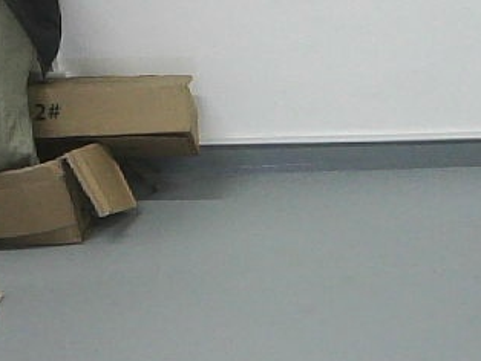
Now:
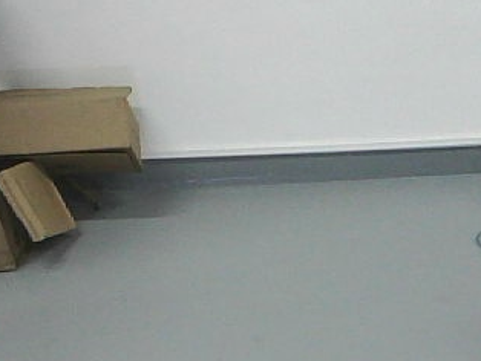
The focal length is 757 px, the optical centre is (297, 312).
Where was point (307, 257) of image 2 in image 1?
[352, 238]
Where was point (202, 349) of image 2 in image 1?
[254, 317]
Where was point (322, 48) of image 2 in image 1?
[373, 41]
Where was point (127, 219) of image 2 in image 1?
[184, 200]
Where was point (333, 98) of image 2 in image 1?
[382, 89]
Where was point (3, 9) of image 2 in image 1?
[77, 1]
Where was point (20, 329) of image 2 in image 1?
[87, 295]
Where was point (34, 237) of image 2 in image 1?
[99, 213]
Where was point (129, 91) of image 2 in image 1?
[190, 79]
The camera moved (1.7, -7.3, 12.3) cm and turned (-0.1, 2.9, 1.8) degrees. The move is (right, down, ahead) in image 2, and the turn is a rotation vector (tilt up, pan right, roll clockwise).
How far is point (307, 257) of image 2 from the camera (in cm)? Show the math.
Same point in image 1: (352, 238)
Lens distortion: small
With the camera's turn undone = (352, 238) rotated by (0.1, -2.9, -1.8) degrees = (311, 236)
Parallax in y = 236 - 257 = -21 px
Pixels from centre = 236 - 312 = -76 px
Depth = (focal length · move down - pixels from centre · move ahead) / parallax = (757 · (-7.3) - (-76) · 12.3) / (-21) = (-5526.1 - (-934.8)) / (-21) = -4591.3 / (-21) = 218.6 cm
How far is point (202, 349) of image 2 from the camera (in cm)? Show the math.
Same point in image 1: (254, 317)
Lens distortion: small
With the camera's turn undone = (254, 317) rotated by (0.1, -2.9, -1.8) degrees = (216, 318)
Parallax in y = 318 - 349 = -31 px
Pixels from centre = 318 - 312 = 6 px
Depth = (focal length · move down - pixels from centre · move ahead) / parallax = (757 · (-7.3) - 6 · 12.3) / (-31) = (-5526.1 - 73.8) / (-31) = -5599.9 / (-31) = 180.6 cm
